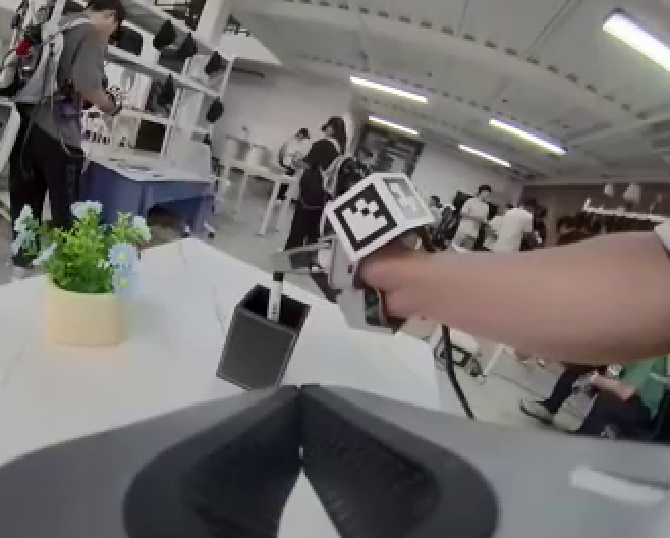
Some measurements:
Operator: quick q: the point at [294, 102] farther from cam than the point at [347, 31]? Yes or no?
Robot: Yes
Operator: Estimate, in the real 3D scene, the distance from the point at [546, 426] to the point at [432, 102]. Report lengths in m. Just the number.
Robot: 4.49
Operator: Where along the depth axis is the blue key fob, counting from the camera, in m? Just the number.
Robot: Not in this picture
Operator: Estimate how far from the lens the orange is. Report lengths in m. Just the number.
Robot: Orange not visible
Operator: Give the pixel coordinates of a pen holder.
Robot: [261, 341]
